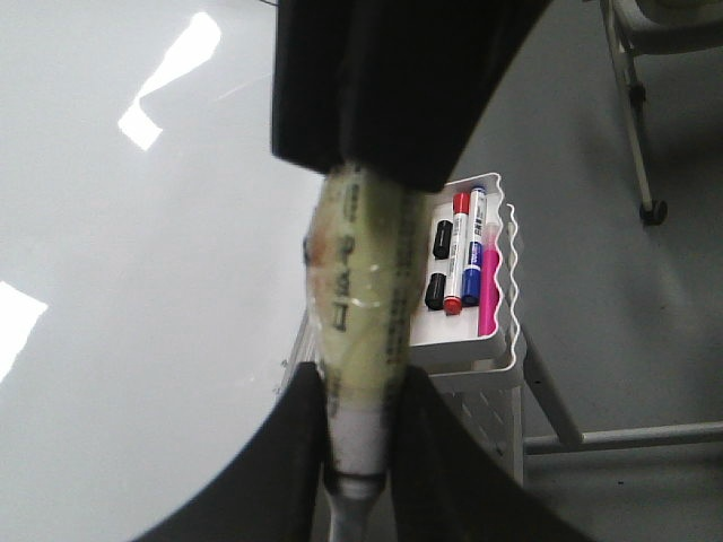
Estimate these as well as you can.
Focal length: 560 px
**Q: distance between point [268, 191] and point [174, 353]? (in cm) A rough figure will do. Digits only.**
13

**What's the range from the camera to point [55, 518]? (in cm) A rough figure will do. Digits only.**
20

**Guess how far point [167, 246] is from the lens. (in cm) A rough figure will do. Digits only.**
29

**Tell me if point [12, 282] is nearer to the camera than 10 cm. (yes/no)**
no

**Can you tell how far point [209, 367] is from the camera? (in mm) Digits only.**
252

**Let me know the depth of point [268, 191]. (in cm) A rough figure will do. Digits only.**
34

